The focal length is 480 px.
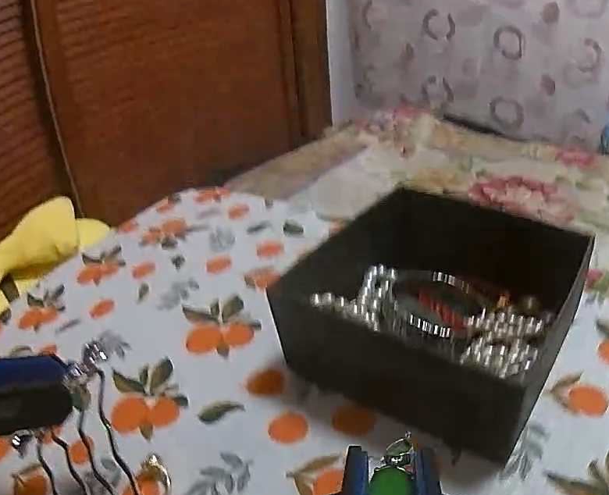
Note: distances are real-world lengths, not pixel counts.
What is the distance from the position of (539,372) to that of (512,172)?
3.603 ft

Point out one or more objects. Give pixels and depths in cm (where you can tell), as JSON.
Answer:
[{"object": "gold ring", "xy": [153, 471]}, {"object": "comb", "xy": [91, 453], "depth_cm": 22.7}, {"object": "black box", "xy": [432, 382], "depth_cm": 18.4}]

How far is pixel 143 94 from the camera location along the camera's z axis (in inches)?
39.04

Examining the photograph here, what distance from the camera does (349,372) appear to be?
0.719 ft

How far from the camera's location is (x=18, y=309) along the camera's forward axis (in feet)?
1.217

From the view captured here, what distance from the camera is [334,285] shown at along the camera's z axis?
0.882 feet

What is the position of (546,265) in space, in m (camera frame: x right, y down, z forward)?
(0.138, 0.006, 0.253)

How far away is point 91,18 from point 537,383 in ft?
3.264

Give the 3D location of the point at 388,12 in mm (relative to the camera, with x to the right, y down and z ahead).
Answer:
(336, -1120, 2048)

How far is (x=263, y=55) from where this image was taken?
4.125 ft

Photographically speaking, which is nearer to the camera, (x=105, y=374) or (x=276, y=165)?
(x=105, y=374)

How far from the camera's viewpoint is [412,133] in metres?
1.357

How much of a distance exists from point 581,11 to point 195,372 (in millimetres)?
1996

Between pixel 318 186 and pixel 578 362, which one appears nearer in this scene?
pixel 578 362

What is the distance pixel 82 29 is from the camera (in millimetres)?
819

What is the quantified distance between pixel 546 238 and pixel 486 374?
12.3 cm

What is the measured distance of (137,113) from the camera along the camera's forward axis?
991mm

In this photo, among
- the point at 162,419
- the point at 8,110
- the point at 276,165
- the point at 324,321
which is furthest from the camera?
the point at 276,165
